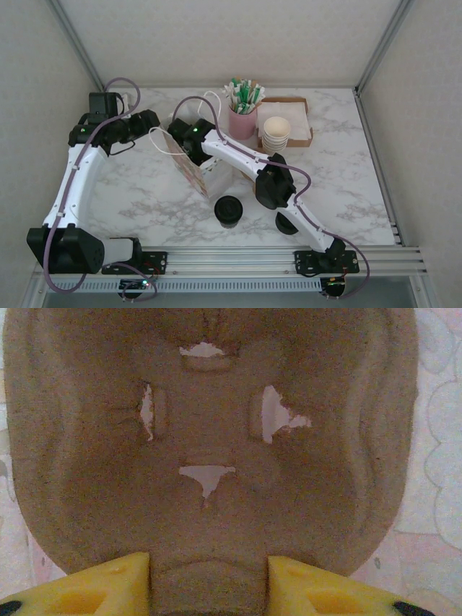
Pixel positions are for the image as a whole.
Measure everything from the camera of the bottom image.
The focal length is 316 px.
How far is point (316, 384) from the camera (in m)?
0.101
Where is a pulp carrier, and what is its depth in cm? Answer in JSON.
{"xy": [206, 414], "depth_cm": 12.4}
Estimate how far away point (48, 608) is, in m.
0.062
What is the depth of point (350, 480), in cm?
8.8
